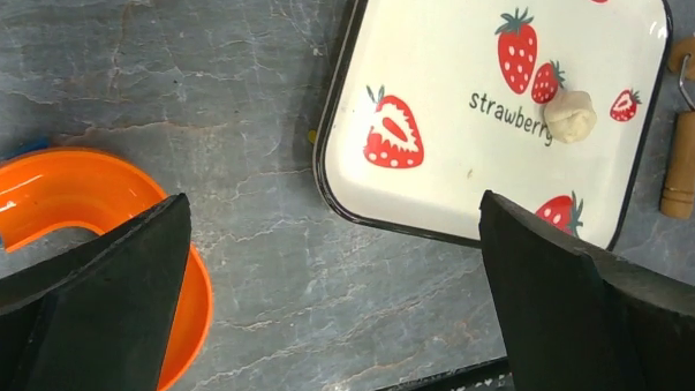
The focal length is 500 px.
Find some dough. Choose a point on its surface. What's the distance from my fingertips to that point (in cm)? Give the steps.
Where the fingertips would meet: pixel (335, 202), depth ~ 14.9 cm
Dough: pixel (569, 114), depth ~ 39.4 cm
Ahead = object depth - fingertip depth = 39.4 - 14.9 = 24.5 cm
Right of the fingertips ~ 18.2 cm
Down from the fingertips ~ -3.9 cm
Distance = sqrt(ahead**2 + right**2 + down**2) = sqrt(24.5**2 + 18.2**2 + (-3.9)**2) = 30.8 cm
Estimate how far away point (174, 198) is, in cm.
13.4
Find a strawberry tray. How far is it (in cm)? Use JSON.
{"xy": [505, 14], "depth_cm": 37.4}
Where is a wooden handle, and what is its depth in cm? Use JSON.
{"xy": [692, 120], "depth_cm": 52.3}
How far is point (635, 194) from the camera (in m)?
0.518
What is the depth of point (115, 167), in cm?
21.5
